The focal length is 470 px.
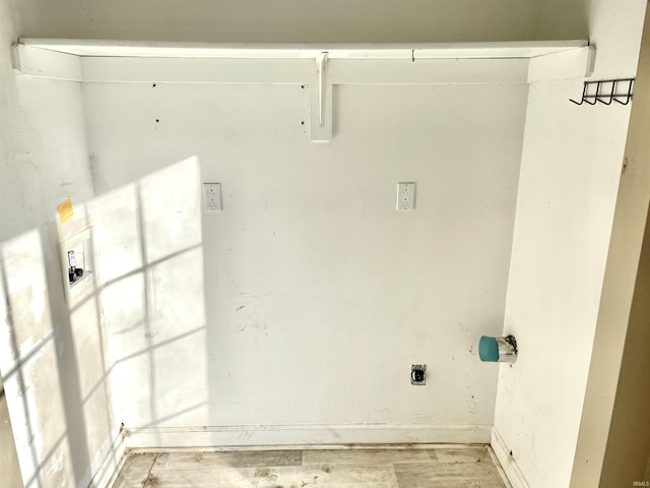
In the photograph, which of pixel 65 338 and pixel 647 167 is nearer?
pixel 647 167

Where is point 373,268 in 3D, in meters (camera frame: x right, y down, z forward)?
(0.21, 0.11, 2.07)

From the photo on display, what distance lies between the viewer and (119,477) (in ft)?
6.95

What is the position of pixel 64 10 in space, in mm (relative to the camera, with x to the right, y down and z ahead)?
(-954, -853, 1735)

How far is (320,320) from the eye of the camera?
84.0 inches

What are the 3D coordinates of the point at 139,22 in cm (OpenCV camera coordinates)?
(-70, -83, 178)

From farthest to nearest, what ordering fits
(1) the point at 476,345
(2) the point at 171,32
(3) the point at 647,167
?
(1) the point at 476,345 > (2) the point at 171,32 > (3) the point at 647,167

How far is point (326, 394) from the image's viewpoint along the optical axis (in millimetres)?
2229

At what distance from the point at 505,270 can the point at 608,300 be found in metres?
0.77

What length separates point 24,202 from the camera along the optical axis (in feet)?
4.79

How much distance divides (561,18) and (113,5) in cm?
161

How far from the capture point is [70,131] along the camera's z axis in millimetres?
1775

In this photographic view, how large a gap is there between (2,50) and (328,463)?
2.02 metres

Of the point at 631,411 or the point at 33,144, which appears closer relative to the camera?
the point at 631,411

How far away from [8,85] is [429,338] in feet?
6.00

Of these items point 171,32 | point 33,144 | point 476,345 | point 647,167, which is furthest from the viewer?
point 476,345

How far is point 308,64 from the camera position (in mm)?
1839

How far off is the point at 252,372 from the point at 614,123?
1.71 meters

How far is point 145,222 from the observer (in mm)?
1997

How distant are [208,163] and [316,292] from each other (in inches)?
28.2

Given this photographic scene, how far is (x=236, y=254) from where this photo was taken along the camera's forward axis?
2043 mm

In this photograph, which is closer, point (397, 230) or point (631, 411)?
point (631, 411)

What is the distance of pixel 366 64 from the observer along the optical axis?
1834mm
